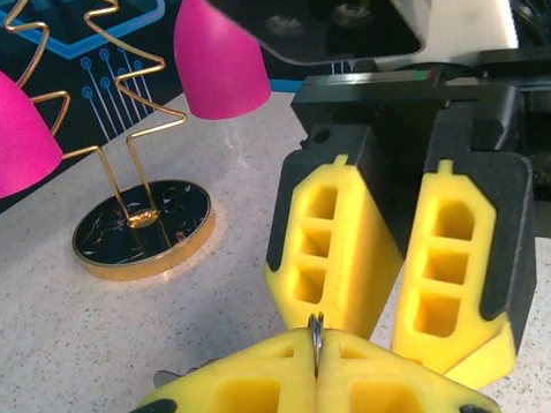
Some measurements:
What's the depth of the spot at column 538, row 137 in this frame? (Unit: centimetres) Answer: 12.4 cm
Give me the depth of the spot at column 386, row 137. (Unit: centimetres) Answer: 13.9 cm
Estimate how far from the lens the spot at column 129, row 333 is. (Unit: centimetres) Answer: 41.4 cm
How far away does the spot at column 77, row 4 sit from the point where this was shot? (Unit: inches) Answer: 25.9 in
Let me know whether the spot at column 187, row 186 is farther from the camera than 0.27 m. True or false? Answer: True
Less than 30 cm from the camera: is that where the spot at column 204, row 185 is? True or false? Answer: False
